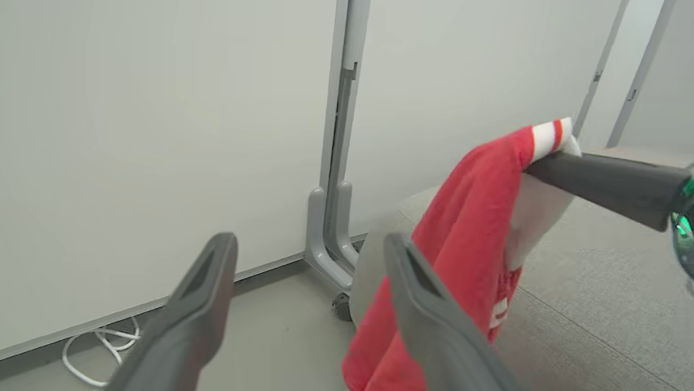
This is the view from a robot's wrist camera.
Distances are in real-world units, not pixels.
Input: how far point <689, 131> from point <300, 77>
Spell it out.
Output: one thousand two hundred twenty-one millimetres
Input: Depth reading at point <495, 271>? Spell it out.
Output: one hundred eighty-three millimetres
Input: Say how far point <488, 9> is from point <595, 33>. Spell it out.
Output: five hundred eighty-four millimetres
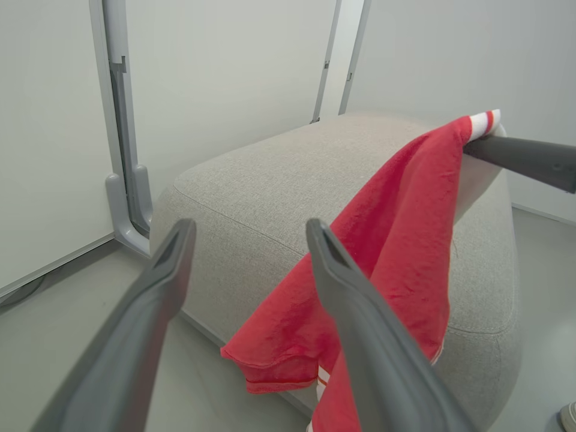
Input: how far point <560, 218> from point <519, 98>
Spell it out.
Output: five hundred ninety millimetres
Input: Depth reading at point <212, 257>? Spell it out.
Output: four hundred twenty-four millimetres
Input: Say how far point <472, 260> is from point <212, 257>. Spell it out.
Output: three hundred thirty-nine millimetres
